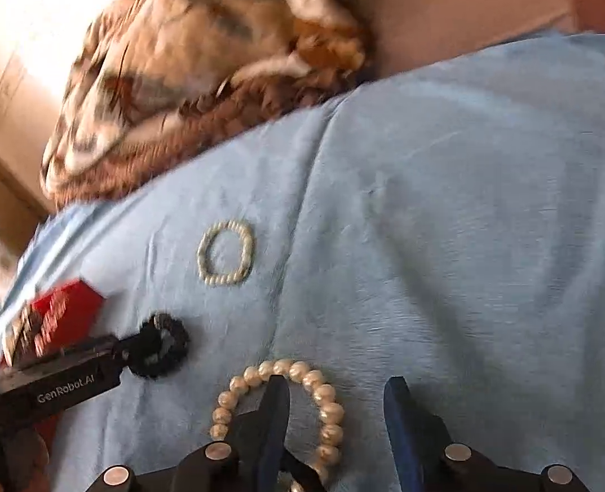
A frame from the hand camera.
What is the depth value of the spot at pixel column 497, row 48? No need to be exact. approximately 28 cm
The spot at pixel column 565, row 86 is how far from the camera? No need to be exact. approximately 18 cm
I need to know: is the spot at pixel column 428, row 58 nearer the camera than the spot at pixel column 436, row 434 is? no
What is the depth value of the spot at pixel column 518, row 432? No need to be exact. approximately 8 cm
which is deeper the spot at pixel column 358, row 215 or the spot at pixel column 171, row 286 the spot at pixel column 171, row 286
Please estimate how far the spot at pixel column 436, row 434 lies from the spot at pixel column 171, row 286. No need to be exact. approximately 23 cm
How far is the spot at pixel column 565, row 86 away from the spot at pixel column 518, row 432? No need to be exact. approximately 25 cm
